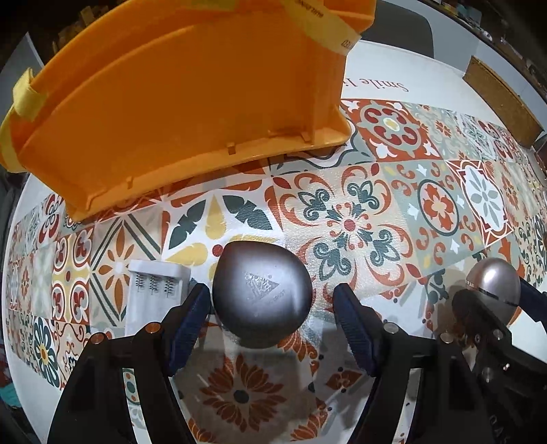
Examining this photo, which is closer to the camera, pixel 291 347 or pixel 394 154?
pixel 291 347

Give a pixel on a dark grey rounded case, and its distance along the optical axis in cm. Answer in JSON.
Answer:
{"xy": [261, 295], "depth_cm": 10.0}

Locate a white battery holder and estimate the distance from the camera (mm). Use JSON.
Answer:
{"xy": [154, 287], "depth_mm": 125}

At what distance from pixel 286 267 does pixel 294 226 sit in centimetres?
4.3

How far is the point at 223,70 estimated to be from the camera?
0.087m

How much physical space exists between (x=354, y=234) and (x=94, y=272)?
22.3cm

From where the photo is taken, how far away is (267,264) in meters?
0.106

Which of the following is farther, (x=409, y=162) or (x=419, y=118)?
(x=419, y=118)

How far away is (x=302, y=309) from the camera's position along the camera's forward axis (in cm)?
10.0

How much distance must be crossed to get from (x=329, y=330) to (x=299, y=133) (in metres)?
0.141

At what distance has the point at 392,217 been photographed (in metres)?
0.138

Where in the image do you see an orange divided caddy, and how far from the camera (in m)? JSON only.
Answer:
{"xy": [177, 112], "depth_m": 0.108}

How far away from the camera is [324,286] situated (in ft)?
0.410

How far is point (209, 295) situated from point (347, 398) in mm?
110

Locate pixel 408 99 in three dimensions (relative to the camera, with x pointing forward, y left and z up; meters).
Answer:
(0.197, -0.186, 0.180)

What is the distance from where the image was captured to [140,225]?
15.3 centimetres

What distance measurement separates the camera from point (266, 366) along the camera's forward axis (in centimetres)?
10.9

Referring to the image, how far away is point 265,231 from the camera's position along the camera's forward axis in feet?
0.466

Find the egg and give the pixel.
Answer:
(493, 278)

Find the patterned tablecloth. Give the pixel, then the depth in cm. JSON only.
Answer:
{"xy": [349, 222], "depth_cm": 13.9}

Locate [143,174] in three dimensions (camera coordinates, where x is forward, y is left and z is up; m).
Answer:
(0.151, 0.109, 0.050)

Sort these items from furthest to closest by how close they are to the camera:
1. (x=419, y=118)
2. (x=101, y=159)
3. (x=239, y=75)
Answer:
(x=419, y=118) → (x=101, y=159) → (x=239, y=75)
